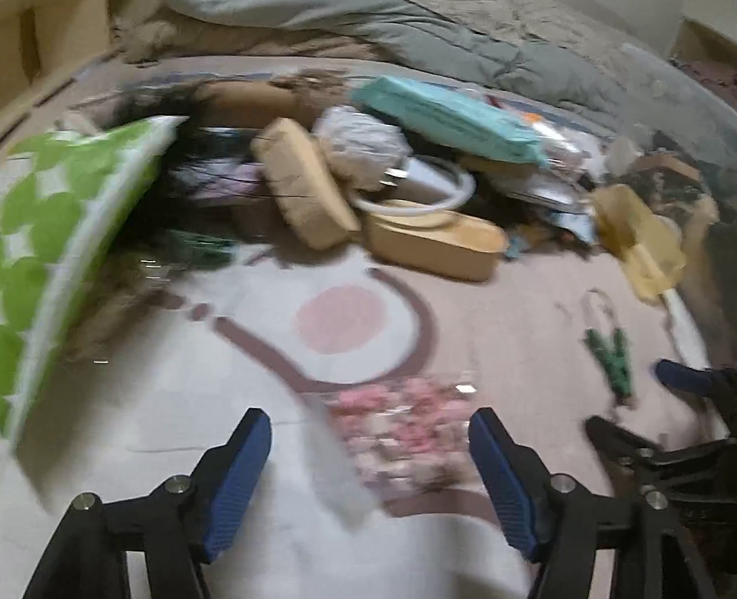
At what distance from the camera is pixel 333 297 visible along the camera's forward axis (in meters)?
0.193

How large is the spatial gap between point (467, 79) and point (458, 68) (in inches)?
1.15

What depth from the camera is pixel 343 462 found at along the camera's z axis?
13.5 cm

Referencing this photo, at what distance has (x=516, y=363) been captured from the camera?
0.179 m

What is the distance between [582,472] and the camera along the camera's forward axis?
13.9 centimetres

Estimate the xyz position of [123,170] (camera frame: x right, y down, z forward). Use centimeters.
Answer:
(-9.3, -5.1, 10.3)

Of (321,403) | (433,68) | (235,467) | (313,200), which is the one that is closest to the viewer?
(235,467)

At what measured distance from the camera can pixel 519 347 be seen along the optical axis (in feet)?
0.612

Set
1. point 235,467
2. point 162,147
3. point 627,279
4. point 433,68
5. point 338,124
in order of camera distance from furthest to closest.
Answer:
1. point 433,68
2. point 627,279
3. point 338,124
4. point 162,147
5. point 235,467

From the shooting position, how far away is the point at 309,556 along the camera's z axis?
10.7 centimetres

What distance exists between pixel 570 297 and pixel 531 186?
8.5cm

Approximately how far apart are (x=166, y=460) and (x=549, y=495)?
0.475 ft

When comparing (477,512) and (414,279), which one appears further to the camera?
(414,279)

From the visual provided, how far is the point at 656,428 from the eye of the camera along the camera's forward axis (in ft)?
0.518

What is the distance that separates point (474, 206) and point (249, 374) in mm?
187

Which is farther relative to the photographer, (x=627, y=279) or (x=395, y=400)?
(x=627, y=279)

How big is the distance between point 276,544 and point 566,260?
0.897 ft

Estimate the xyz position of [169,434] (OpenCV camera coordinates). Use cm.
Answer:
(-8.9, 5.9, 12.9)

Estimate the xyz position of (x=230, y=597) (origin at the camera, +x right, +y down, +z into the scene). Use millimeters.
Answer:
(-54, 113, 89)

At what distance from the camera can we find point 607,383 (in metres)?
0.176

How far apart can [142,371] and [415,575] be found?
156 millimetres

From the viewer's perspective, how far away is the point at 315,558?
0.107 meters

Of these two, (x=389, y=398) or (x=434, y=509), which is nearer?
(x=434, y=509)
